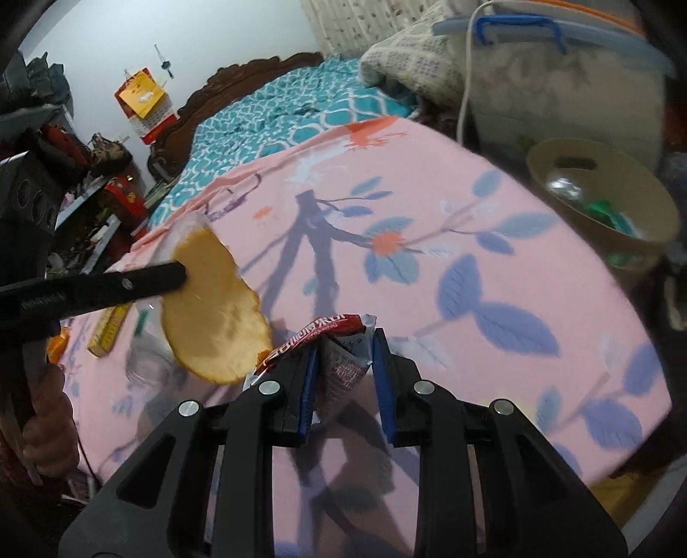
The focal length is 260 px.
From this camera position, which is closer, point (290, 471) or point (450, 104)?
point (290, 471)

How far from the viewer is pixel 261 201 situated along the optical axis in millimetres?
377

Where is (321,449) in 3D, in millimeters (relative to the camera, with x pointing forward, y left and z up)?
(114, 11, -89)

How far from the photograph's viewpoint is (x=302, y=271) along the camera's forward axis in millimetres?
215

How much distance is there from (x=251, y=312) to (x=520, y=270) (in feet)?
0.572

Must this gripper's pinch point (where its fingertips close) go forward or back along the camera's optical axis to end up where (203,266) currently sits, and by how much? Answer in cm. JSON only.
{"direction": "forward", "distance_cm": 2.2}

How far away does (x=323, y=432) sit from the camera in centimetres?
12.0

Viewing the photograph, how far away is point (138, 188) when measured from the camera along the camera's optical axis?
1.731 metres

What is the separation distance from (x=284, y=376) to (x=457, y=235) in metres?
0.156

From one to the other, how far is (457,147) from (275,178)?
0.301 metres

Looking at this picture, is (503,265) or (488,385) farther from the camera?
(503,265)

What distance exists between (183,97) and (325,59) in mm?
1302

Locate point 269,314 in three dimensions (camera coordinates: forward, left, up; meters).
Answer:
(0.194, 0.056, -0.030)

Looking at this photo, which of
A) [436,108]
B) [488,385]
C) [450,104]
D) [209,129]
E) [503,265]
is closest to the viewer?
[488,385]

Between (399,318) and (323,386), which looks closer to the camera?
(323,386)

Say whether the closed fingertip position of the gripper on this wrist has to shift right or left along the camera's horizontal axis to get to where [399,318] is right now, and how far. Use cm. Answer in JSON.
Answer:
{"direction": "right", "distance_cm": 3.2}

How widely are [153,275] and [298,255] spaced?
0.428ft

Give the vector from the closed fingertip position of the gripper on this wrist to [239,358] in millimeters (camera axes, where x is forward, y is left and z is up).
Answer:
(19, 65, -14)

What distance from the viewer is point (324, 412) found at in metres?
0.113

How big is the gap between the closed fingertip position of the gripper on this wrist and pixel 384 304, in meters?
0.047

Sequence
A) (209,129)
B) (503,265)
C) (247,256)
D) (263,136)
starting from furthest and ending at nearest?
(209,129)
(263,136)
(247,256)
(503,265)

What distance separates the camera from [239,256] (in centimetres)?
27.6

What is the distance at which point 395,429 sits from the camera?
0.064 meters

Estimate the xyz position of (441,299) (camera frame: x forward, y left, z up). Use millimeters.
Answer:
(151, -59, -15)

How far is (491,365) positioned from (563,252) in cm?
9.4

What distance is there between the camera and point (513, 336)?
0.117 metres

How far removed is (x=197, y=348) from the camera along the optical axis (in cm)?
14.3
